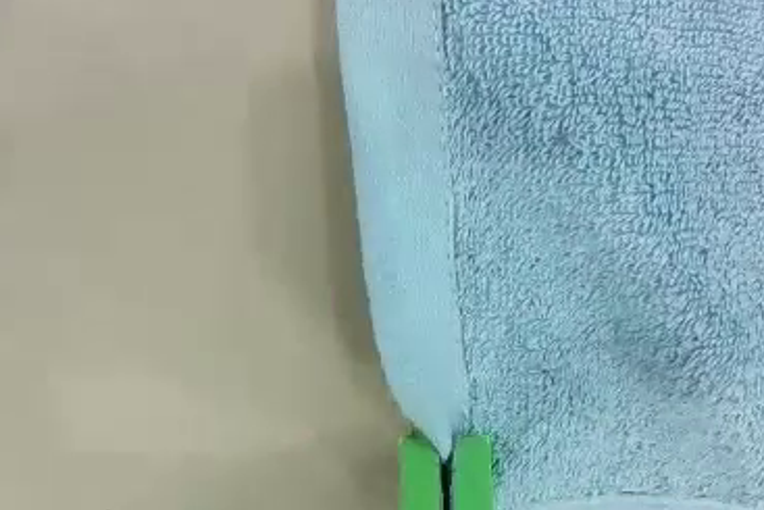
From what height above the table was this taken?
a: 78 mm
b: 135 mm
b: 135 mm
